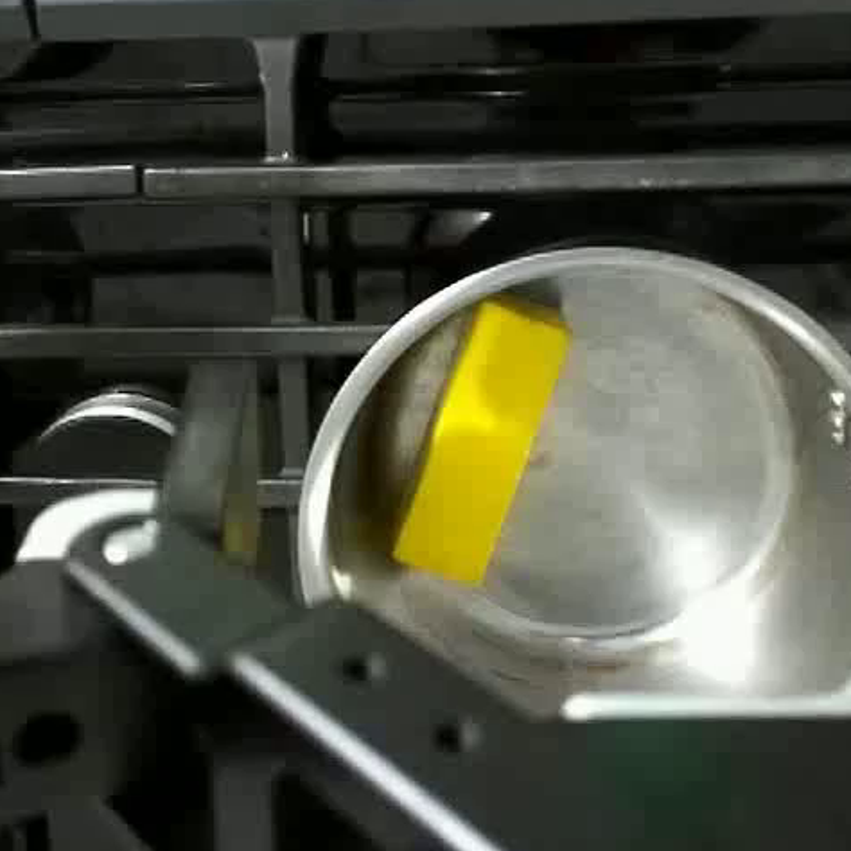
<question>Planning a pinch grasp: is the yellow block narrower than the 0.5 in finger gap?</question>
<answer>No.</answer>
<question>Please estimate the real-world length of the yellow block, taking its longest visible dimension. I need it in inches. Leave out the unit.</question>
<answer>3.4</answer>
